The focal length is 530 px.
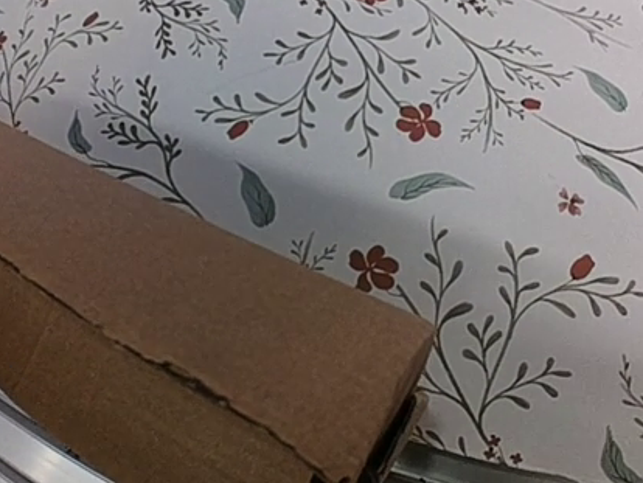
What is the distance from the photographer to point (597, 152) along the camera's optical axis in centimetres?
19.1

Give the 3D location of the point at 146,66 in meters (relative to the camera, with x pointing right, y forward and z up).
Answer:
(-0.089, 0.249, 0.088)

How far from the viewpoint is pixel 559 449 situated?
0.551 ft

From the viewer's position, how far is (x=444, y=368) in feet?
0.61

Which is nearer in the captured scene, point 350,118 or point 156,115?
point 350,118

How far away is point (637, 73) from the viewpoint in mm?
195

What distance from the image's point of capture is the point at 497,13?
0.22 m

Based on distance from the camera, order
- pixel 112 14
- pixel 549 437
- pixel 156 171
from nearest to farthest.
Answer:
pixel 549 437 → pixel 156 171 → pixel 112 14

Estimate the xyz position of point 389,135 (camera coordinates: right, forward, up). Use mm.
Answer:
(27, 211, 43)

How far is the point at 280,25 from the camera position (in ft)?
0.78

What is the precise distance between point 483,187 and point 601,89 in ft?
0.23

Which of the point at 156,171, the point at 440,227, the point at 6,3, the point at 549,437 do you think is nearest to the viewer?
the point at 549,437

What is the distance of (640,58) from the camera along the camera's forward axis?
0.20 metres

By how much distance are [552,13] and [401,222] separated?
0.400 ft

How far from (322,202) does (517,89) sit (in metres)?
0.10

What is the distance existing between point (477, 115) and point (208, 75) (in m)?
0.12

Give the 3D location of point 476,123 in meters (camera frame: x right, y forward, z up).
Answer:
(0.063, 0.205, 0.048)

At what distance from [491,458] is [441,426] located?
0.86 inches

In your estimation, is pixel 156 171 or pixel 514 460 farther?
pixel 156 171

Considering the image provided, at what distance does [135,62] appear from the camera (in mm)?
252

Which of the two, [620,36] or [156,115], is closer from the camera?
[620,36]

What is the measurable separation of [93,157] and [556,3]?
0.764 feet

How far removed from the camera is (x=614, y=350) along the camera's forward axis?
0.564 feet
